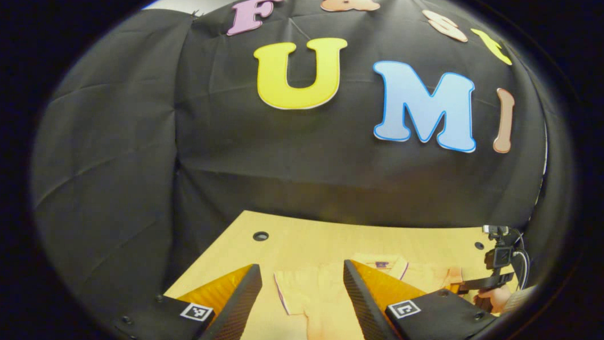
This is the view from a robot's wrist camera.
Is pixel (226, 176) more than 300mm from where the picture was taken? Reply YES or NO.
YES
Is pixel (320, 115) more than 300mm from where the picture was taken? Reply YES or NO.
YES
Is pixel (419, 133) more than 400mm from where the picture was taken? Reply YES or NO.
YES
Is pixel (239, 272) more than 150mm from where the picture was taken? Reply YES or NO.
NO
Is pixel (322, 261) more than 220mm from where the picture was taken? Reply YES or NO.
YES
